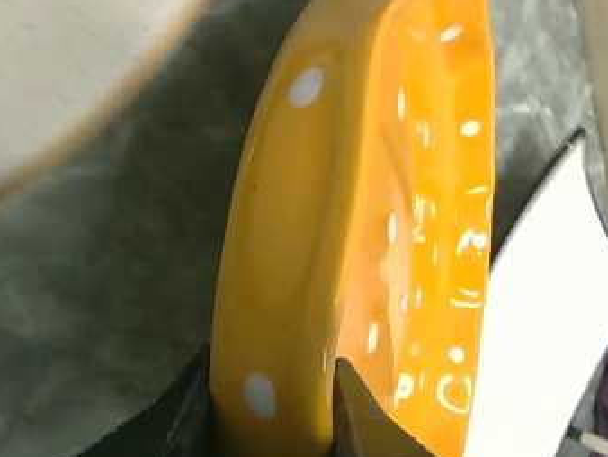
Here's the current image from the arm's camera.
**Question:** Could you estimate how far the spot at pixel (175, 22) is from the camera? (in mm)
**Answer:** Roughly 162 mm from the viewpoint.

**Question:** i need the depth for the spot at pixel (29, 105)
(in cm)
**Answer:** Maybe 14 cm.

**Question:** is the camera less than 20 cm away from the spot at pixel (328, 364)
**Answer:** yes

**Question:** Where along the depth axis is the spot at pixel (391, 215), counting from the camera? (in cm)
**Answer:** Roughly 22 cm.

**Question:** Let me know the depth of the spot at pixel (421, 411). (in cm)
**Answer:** 24 cm or so.

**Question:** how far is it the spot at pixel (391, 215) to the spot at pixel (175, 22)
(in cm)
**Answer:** About 9 cm apart.

